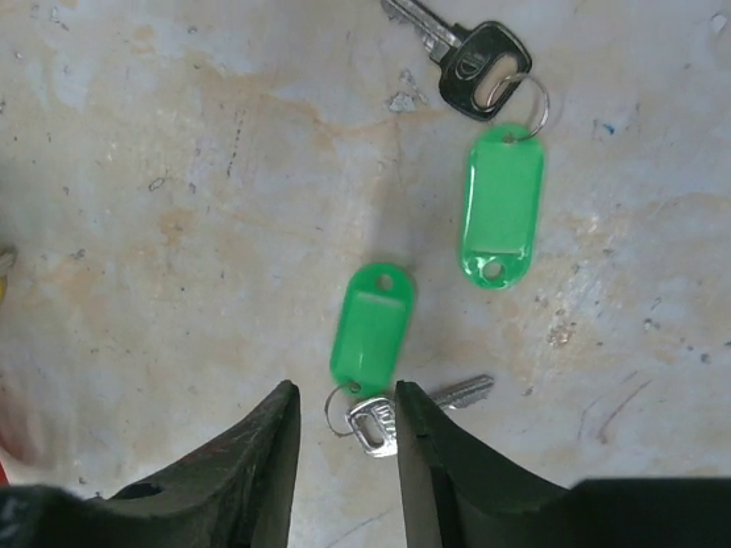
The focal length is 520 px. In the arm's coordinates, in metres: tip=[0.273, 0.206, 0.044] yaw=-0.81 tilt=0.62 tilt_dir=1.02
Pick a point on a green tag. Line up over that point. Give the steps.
Green tag: pixel (505, 170)
Spot straight below the gripper: (366, 356)
Gap right in the picture ≈ 0.040 m
Gap up in the picture ≈ 0.062 m
Picture right, in the arm's axes = (cos(yaw), sin(yaw)) = (cos(-0.81), sin(-0.81)) = (0.689, -0.724)
Picture up, in the arm's axes = (-sin(yaw), cos(yaw)) = (0.724, 0.689)
Move = gap right · picture right + gap up · picture up = 0.040 · (0.689, -0.724) + 0.062 · (0.724, 0.689) = (0.072, 0.014) m
New position = tip + move = (0.273, 0.206) + (0.072, 0.014) = (0.345, 0.220) m
Distance to move = √(0.072² + 0.014²) = 0.073 m
Lined up to begin with (within 0.02 m)? 0.073 ≥ 0.02, so no
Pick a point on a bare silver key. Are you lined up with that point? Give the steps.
Bare silver key: pixel (370, 418)
Spot straight below the gripper: (366, 356)
Gap right in the picture ≈ 0.001 m
Gap up in the picture ≈ -0.025 m
Picture right, in the arm's axes = (cos(yaw), sin(yaw)) = (cos(-0.81), sin(-0.81)) = (0.689, -0.724)
Picture up, in the arm's axes = (-sin(yaw), cos(yaw)) = (0.724, 0.689)
Move = gap right · picture right + gap up · picture up = 0.001 · (0.689, -0.724) + (-0.025) · (0.724, 0.689) = (-0.017, -0.018) m
New position = tip + move = (0.273, 0.206) + (-0.017, -0.018) = (0.256, 0.188) m
Distance to move = √((-0.017)² + (-0.018)²) = 0.025 m
Lined up (within 0.02 m)? 0.025 ≥ 0.02, so no
